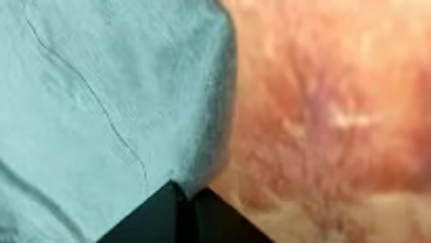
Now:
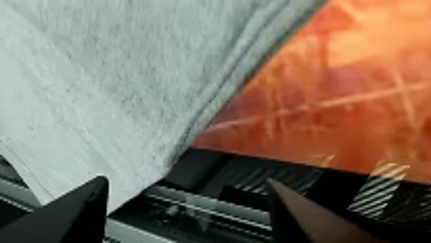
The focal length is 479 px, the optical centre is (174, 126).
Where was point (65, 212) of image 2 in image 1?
on the gripper
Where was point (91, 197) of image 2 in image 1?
on the gripper
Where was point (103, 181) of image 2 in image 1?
on the gripper
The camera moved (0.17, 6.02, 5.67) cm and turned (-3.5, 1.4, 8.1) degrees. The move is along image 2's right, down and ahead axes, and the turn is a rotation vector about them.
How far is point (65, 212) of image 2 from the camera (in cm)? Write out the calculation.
In image 1: it moves with the camera, so can't triangulate
Estimated depth ≈ 15.2 cm
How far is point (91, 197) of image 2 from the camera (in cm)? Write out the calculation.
In image 1: it moves with the camera, so can't triangulate
Estimated depth ≈ 16.6 cm
